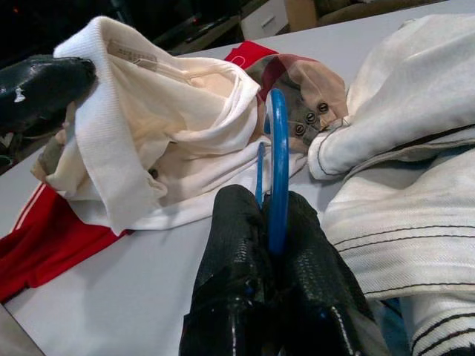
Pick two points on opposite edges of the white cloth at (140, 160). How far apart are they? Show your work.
Actual size ≈ 15.5 cm
Edges: (116, 232), (175, 57)
Apparent size = sqrt((175 - 116)^2 + (232 - 57)^2) = 185 px
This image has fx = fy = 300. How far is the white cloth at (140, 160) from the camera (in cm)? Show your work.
Depth = focal length * actual size / apparent size = 300 * 15.5 / 185 = 25.1 cm
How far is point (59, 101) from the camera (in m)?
0.177
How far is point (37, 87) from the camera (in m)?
0.168
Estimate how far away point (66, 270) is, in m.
0.308
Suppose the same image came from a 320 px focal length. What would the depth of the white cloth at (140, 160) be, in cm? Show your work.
Depth = focal length * actual size / apparent size = 320 * 15.5 / 185 = 26.8 cm
